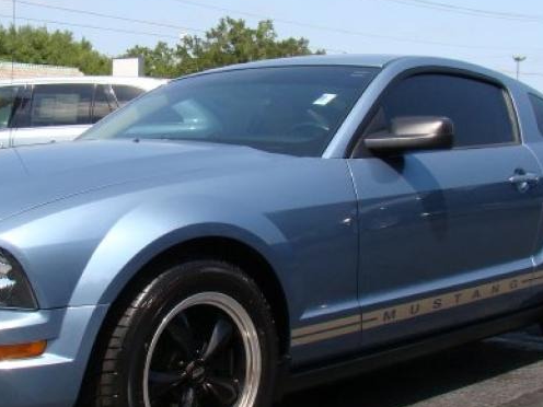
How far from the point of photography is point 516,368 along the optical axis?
5.38 m

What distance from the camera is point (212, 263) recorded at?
3.35m

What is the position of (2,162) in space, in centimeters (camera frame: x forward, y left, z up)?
(371, 102, 16)

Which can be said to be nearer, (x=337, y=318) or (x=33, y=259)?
(x=33, y=259)

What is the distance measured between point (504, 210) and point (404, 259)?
0.84m

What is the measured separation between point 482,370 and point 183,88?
216 cm

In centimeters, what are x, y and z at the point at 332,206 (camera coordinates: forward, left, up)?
(381, -23, -1)

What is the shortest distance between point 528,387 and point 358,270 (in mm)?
1511

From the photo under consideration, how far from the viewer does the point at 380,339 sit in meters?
4.08

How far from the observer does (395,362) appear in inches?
167

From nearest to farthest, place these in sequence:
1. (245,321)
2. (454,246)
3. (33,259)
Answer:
(33,259) < (245,321) < (454,246)

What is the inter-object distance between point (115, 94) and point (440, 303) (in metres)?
7.69

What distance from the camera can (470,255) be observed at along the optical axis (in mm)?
4512

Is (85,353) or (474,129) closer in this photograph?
(85,353)

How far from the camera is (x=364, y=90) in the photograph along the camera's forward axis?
14.2 ft

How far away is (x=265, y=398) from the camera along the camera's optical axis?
3.54m

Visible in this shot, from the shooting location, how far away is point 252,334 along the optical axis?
137 inches

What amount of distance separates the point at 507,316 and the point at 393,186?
1185 mm

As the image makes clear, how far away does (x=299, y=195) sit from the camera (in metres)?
3.72

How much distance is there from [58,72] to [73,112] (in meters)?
28.7

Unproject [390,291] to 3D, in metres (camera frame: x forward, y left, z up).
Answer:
(4.07, -0.48, -0.36)

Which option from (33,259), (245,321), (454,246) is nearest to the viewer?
(33,259)

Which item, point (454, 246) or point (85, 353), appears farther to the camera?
point (454, 246)
